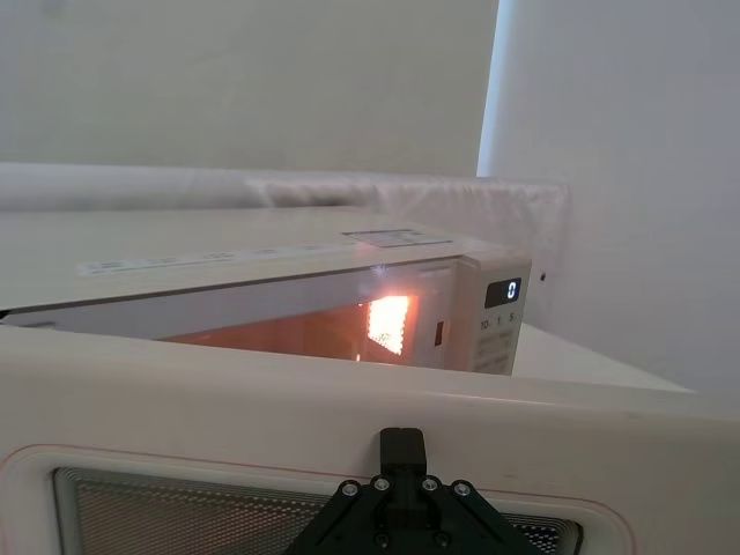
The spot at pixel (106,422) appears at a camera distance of 16.4 cm.
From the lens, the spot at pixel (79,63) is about 50.9 cm away.
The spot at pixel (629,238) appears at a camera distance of 88.5 cm.
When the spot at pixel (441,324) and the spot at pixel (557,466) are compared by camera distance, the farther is the spot at pixel (441,324).
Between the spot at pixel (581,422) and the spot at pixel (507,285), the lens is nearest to the spot at pixel (581,422).
